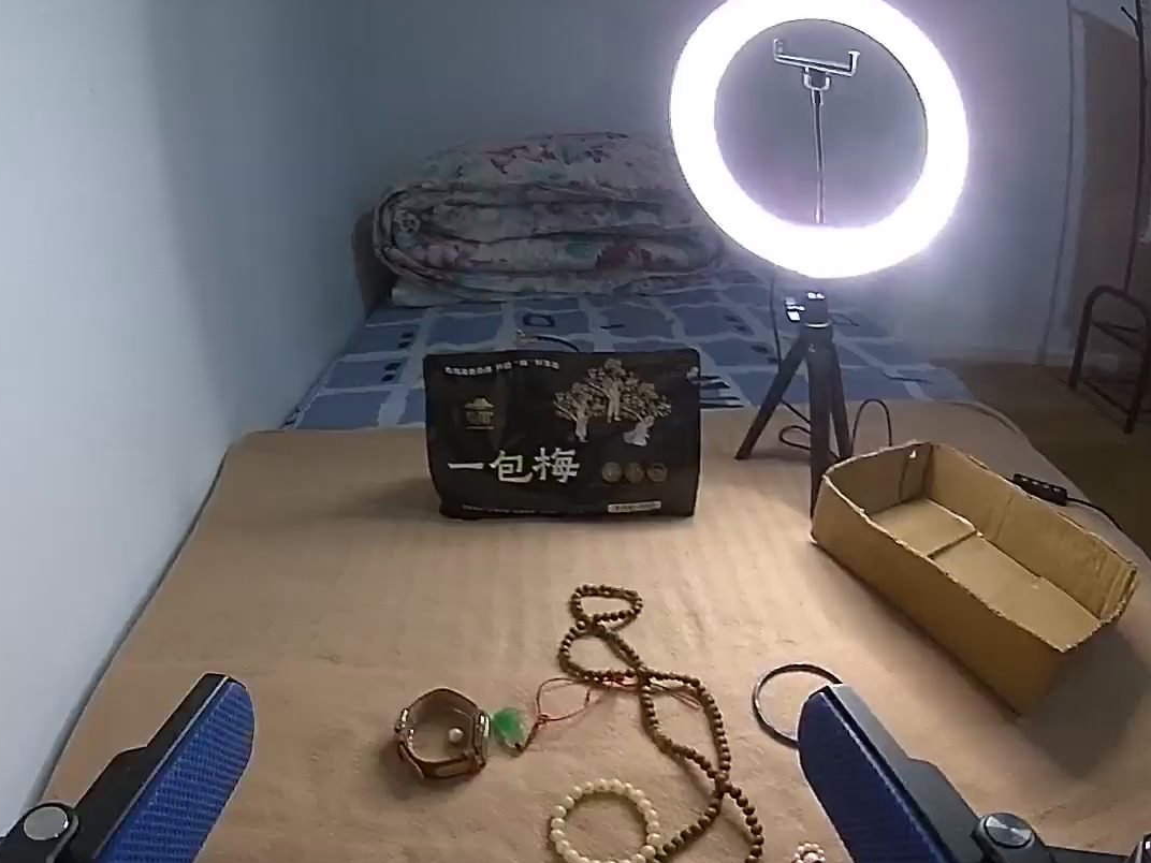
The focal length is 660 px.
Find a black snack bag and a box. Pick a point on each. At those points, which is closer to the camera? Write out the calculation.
Black snack bag: at (530, 433), depth ~ 56.2 cm
Box: at (985, 562), depth ~ 46.9 cm
Depths: 46.9 < 56.2
Answer: box
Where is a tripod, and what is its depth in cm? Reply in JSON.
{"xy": [817, 350], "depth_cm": 53.9}
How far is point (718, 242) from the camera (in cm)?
123.3
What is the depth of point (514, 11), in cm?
132.1
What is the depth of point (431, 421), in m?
0.56
